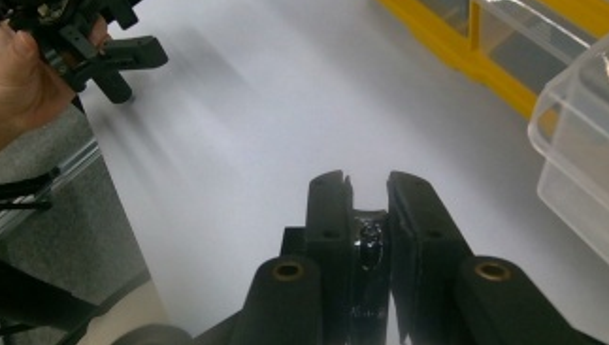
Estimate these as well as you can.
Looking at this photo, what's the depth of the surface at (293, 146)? ~347 millimeters
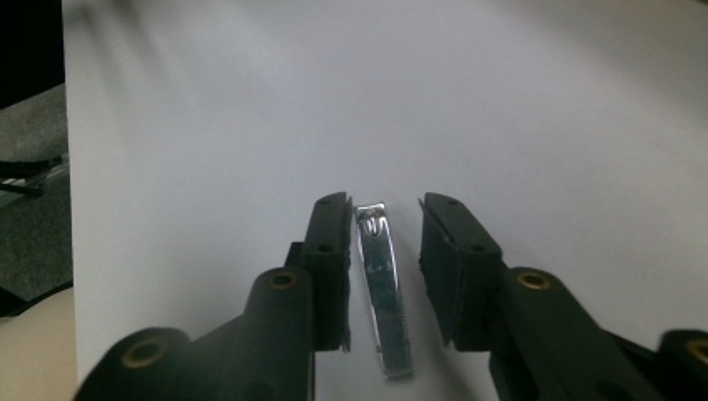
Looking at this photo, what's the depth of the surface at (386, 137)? ~154 millimeters
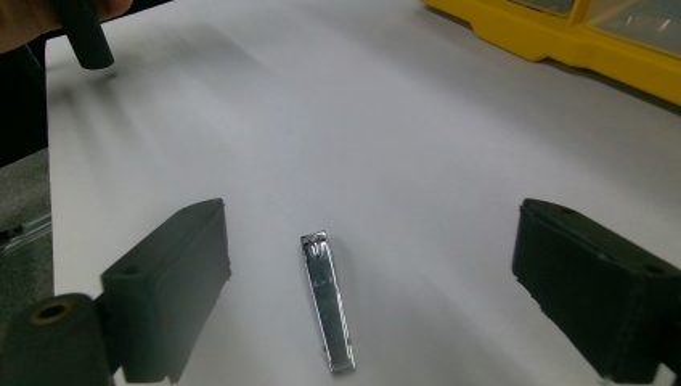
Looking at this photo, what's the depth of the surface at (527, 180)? ~167 millimeters
